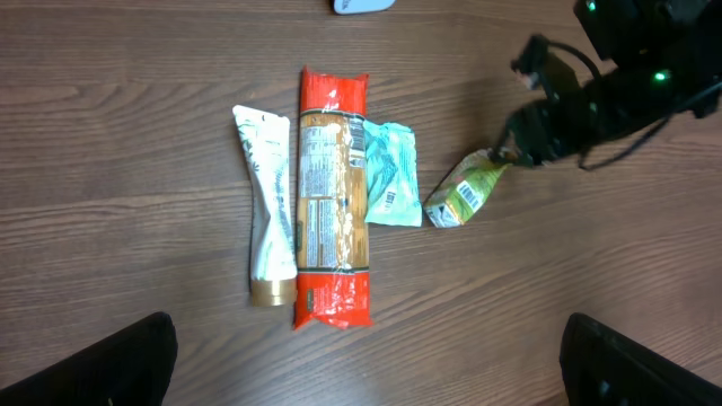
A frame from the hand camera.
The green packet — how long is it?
approx. 4.3 inches
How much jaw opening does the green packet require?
approx. 2.2 inches
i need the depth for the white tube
approx. 15.7 inches
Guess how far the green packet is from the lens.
approx. 17.6 inches
